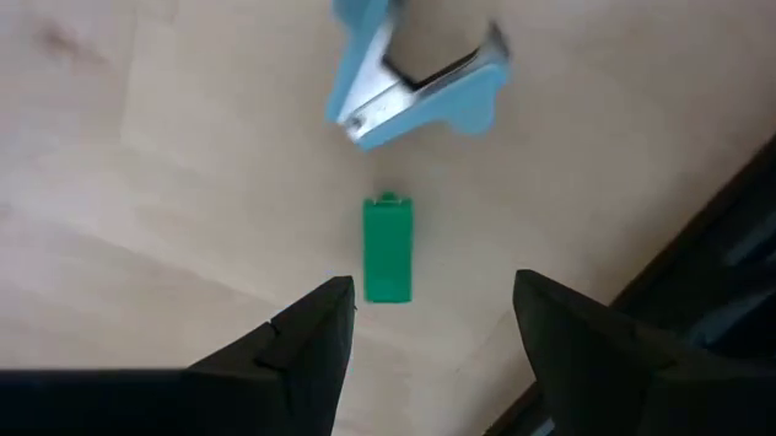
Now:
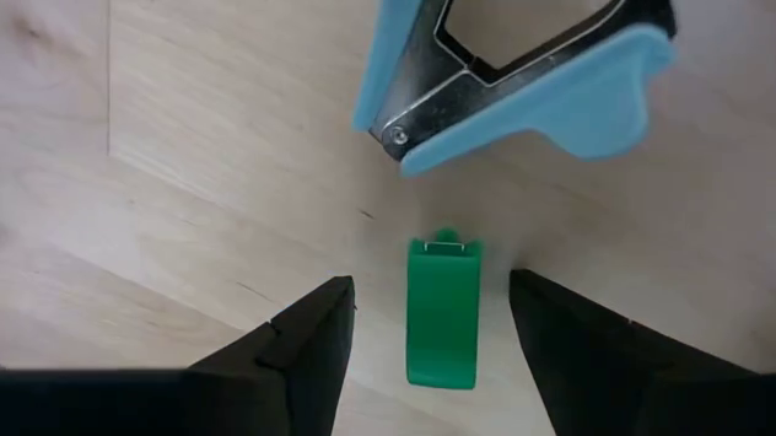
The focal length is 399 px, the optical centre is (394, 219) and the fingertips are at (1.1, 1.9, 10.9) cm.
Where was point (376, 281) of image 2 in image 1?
[336, 227]
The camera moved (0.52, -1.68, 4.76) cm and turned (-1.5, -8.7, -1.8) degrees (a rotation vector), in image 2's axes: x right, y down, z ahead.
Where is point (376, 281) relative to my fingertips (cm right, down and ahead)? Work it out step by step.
In image 1: (336, 227)
Lens distortion: small
With the camera's turn undone = (336, 227) rotated by (1.5, 8.7, 1.8) degrees = (397, 216)
Parallax in y = 216 − 281 = -65 px
Pixels from centre = 216 − 219 = -3 px
Depth = (focal length × move down − pixels from centre × move ahead) ÷ parallax = (399 × (-1.68) − (-3) × 4.76) ÷ (-65) = (-670.32 − (-14.28)) ÷ (-65) = -656.04 ÷ (-65) = 10.1 cm
Right of the camera = (x − centre x) × depth ÷ focal length = (376 − 394) × 10.1 ÷ 399 = -0.5 cm
Down from the camera = (y − centre y) × depth ÷ focal length = (281 − 219) × 10.1 ÷ 399 = 1.6 cm
Offset = (right, down, depth) − fingertips = (-0.5, 1.6, 10.1) − (1.1, 1.9, 10.9) = (-1.6, -0.3, -0.8) cm
If I closed now, would that point be between the fingertips? yes
